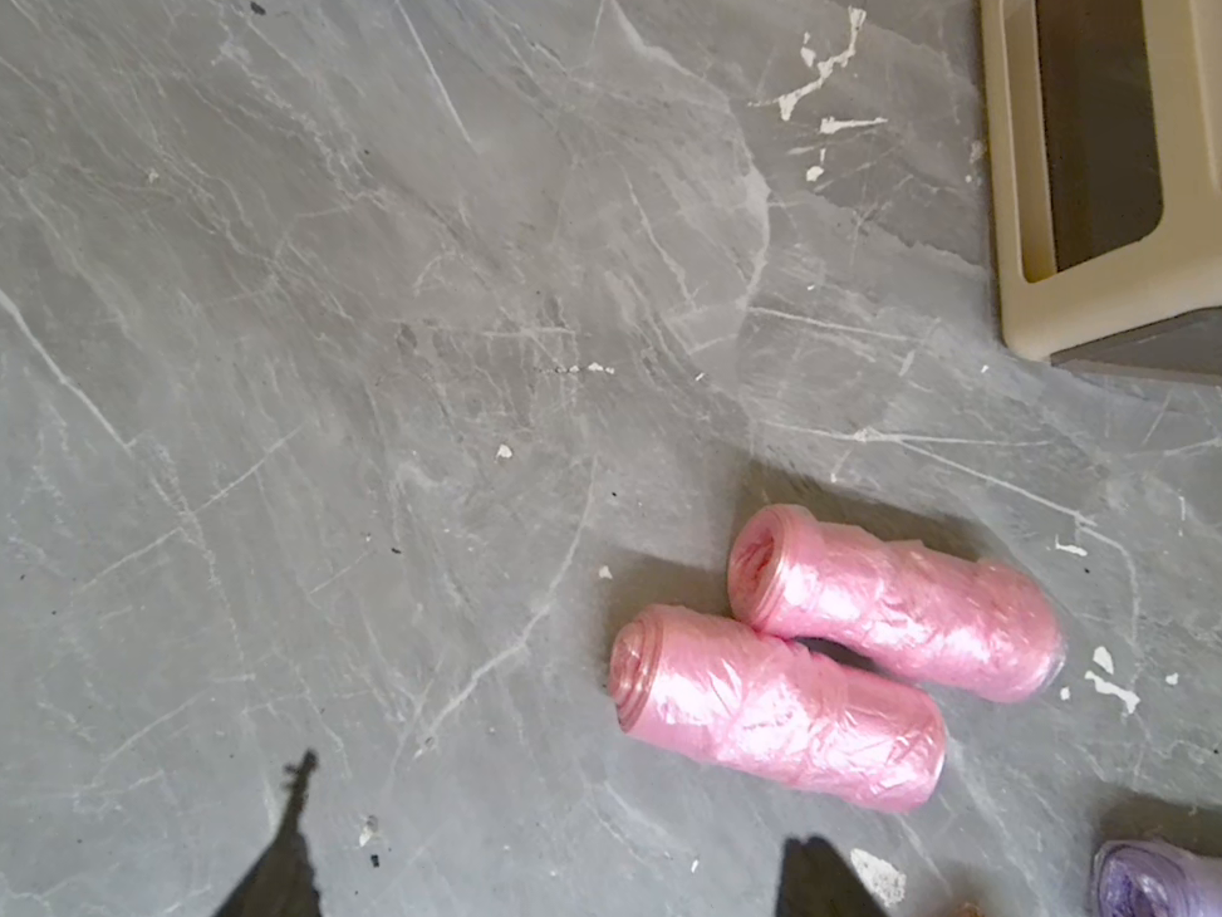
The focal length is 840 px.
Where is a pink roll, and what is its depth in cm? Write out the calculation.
Location: (726, 695)
Opposite edges: (610, 659), (943, 757)
Apparent size = √((943 - 610)² + (757 - 659)²) = 347 px
Physical size ≈ 10.4 cm
Depth = focal length × physical size / apparent size = 840 × 10.4 / 347 = 25.2 cm
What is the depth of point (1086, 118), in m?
0.30
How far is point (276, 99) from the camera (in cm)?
28.1
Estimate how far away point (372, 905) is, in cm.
24.7
